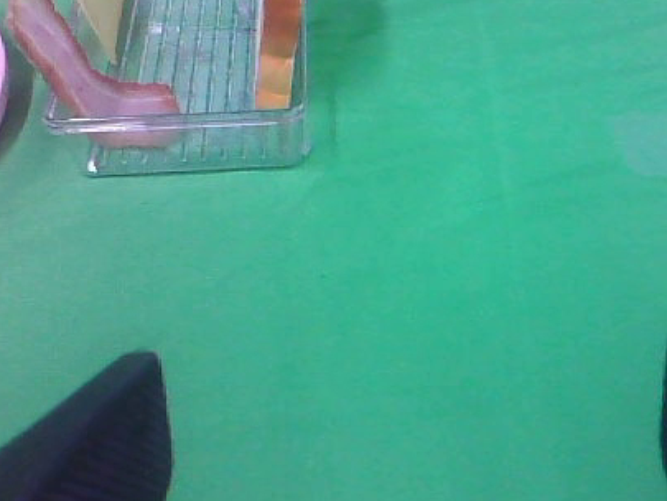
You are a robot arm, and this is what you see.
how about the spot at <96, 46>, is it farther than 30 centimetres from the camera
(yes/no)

Yes

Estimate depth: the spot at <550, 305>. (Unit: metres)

0.401

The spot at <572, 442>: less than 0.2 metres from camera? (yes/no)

No

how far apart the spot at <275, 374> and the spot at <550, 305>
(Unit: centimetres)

13.7

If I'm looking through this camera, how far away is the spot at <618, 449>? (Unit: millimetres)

358

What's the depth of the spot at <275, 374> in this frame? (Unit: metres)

0.388

